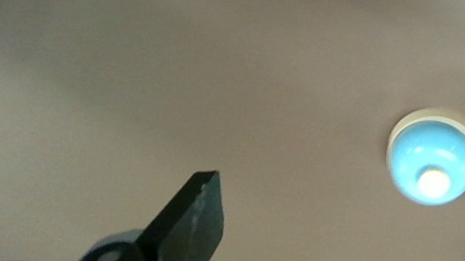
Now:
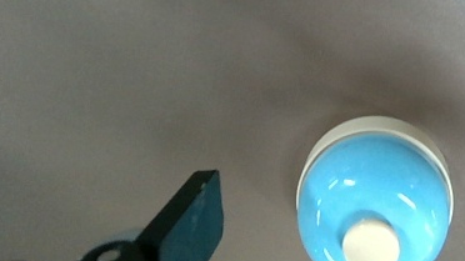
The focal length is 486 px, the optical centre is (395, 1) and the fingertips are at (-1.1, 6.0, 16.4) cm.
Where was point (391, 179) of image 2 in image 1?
[441, 146]
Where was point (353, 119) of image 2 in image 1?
[414, 111]
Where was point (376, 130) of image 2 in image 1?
[429, 118]
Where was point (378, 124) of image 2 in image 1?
[429, 113]
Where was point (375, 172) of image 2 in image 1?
[432, 143]
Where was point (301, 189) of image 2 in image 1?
[390, 154]
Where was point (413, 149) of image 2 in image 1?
[452, 126]
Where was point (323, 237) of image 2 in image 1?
[406, 179]
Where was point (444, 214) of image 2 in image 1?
out of view
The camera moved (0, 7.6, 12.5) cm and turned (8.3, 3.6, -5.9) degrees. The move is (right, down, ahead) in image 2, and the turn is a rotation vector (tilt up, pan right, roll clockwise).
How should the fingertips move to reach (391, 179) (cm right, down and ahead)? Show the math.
Match in image 1: (441, 146)
Lens distortion: small
Corrected for the turn = (441, 146) rotated by (-8.3, -3.6, 5.9) degrees = (392, 229)
Disparity in y = 229 - 179 = 50 px
Pixels from centre = 229 - 1 = 228 px
Depth = (focal length × move down - pixels from centre × move ahead) / disparity = (486 × 7.6 - 228 × 12.5) / 50 = (3693.6 - 2850) / 50 = 843.6 / 50 = 16.9 cm
Right of the camera = (x - centre x) × depth / focal length = (391 - 395) × 16.9 / 486 = -0.1 cm
Down from the camera = (y - centre y) × depth / focal length = (179 - 1) × 16.9 / 486 = 6.2 cm
From the fingertips = (right, down, depth) - fingertips = (-0.1, 6.2, 16.9) - (-1.1, 6.0, 16.4) = (1.0, 0.2, 0.5) cm
Between the fingers? yes
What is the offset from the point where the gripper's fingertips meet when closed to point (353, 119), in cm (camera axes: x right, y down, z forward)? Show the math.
Match in image 1: (414, 111)
Lens distortion: small
Corrected for the turn = (414, 111) rotated by (-8.3, -3.6, 5.9) degrees = (368, 188)
Disparity in y = 188 - 119 = 69 px
Pixels from centre = 188 - 1 = 187 px
Depth = (focal length × move down - pixels from centre × move ahead) / disparity = (486 × 7.6 - 187 × 12.5) / 69 = (3693.6 - 2337.5) / 69 = 1356.1 / 69 = 19.7 cm
Right of the camera = (x - centre x) × depth / focal length = (353 - 395) × 19.7 / 486 = -1.7 cm
Down from the camera = (y - centre y) × depth / focal length = (119 - 1) × 19.7 / 486 = 4.8 cm
From the fingertips = (right, down, depth) - fingertips = (-1.7, 4.8, 19.7) - (-1.1, 6.0, 16.4) = (-0.6, -1.2, 3.3) cm
Between the fingers? no
